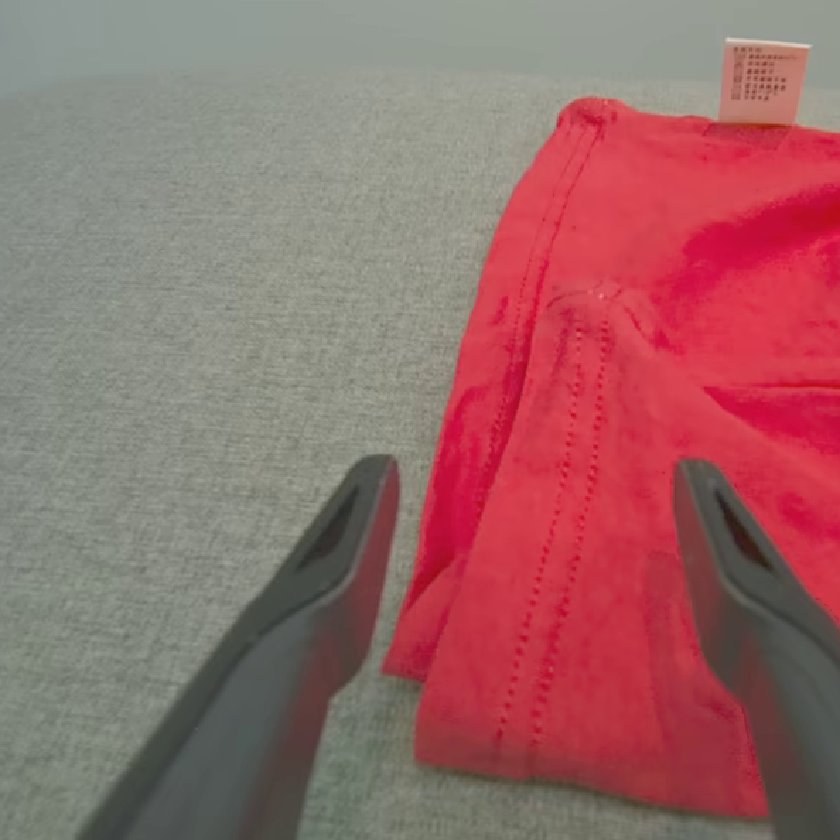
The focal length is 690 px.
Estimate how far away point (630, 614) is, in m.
0.12
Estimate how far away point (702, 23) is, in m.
0.56
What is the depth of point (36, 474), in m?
0.15
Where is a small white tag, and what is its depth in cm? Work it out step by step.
Position in the image: (762, 64)
Edges: (760, 124), (767, 41)
Size in pixels = √((767 − 760)² + (124 − 41)²) = 83 px
Physical size ≈ 2.7 cm
Distance from the camera = focal length × physical size / size in pixels = 690 × 2.7 / 83 = 22.4 cm
